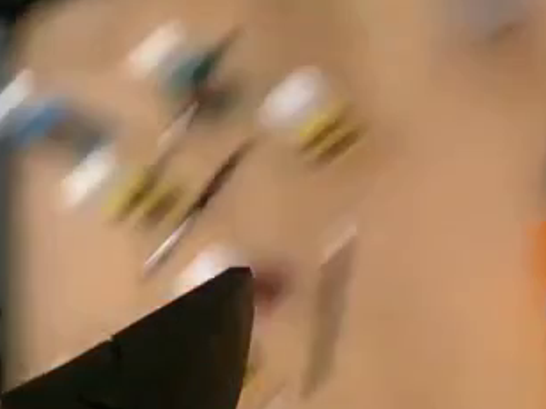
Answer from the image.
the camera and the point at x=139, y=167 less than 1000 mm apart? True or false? true
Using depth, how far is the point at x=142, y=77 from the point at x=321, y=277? Between the point at x=142, y=77 and the point at x=321, y=277, the distance is 27.4 cm.
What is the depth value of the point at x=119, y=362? In camera coordinates, the point at x=119, y=362 has a depth of 7.1 cm.
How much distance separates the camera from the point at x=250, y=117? The distance from the camera to the point at x=250, y=117 is 51.4 cm.
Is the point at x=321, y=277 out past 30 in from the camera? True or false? false
